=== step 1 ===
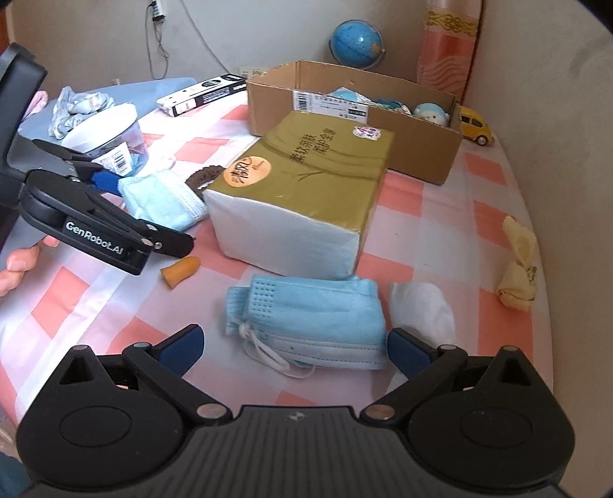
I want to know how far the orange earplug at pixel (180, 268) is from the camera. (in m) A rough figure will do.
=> 0.18
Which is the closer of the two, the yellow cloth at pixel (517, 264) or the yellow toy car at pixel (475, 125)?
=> yellow cloth
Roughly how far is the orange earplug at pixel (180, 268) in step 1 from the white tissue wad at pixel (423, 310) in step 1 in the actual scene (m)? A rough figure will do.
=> 0.15
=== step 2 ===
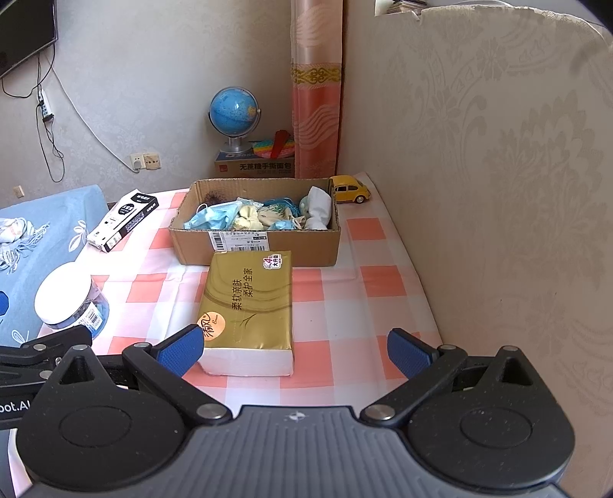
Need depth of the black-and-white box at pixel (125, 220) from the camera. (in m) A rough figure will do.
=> 0.46
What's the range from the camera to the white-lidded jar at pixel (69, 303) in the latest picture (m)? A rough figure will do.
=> 0.26
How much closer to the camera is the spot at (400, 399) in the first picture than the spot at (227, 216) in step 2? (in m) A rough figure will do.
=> 0.31
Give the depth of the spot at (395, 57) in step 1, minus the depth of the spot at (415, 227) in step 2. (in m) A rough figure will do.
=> 0.52
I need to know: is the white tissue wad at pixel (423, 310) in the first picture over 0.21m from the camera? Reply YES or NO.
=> NO
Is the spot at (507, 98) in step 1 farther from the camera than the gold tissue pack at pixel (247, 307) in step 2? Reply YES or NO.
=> YES
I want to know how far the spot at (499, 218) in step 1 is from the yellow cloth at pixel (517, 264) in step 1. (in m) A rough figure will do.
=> 0.09
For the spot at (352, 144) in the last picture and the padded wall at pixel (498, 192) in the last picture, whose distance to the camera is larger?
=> spot at (352, 144) in the last picture
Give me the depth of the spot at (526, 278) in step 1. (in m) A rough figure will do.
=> 0.16
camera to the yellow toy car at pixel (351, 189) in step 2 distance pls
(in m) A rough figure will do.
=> 0.50
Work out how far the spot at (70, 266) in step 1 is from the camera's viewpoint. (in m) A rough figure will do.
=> 0.20
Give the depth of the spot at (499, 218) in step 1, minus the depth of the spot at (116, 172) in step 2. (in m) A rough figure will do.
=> -1.04
